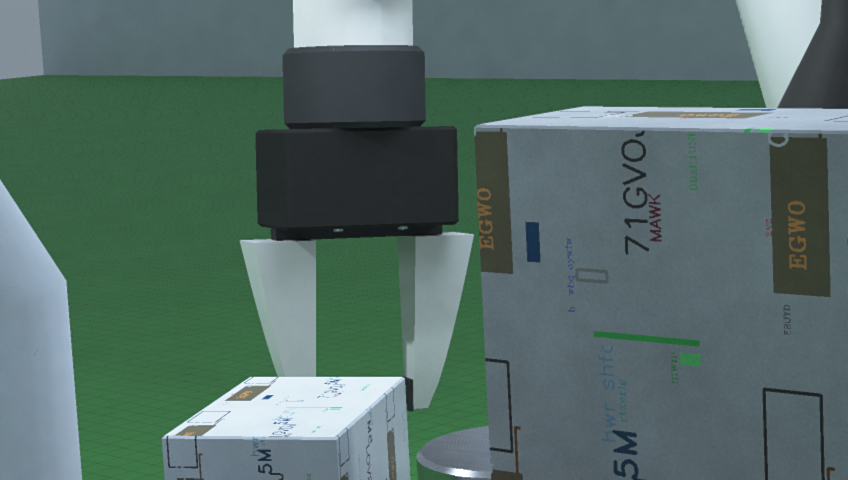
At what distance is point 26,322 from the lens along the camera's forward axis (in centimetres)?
52.5

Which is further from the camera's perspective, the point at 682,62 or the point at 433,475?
the point at 682,62

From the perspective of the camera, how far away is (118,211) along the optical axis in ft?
8.51

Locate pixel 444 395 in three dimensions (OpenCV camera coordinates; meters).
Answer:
(0.015, 0.111, 1.433)

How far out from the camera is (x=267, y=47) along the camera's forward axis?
5.27 m

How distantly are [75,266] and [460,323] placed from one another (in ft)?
1.96

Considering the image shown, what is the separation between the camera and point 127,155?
131.43 inches

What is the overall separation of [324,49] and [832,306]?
50.4 cm

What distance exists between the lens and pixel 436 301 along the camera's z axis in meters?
1.02

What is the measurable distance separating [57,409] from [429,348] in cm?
49.7

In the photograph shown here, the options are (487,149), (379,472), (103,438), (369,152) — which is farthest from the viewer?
(103,438)

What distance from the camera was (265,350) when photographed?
163.1cm

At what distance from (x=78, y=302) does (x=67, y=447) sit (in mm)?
1386

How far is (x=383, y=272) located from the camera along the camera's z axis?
1.99m

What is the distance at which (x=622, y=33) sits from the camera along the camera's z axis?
4.47m

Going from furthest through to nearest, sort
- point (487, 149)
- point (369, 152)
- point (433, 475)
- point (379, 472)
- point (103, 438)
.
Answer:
point (103, 438) > point (369, 152) > point (433, 475) > point (379, 472) > point (487, 149)

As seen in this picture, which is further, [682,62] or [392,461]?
[682,62]

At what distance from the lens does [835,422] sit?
1.702ft

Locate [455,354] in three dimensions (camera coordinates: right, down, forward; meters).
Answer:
(0.025, 0.090, 1.575)

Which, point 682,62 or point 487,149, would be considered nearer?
point 487,149

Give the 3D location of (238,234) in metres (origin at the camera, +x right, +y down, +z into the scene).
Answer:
(-0.215, -0.006, 2.319)

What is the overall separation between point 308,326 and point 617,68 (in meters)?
3.56

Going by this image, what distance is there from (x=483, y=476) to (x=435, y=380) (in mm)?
257
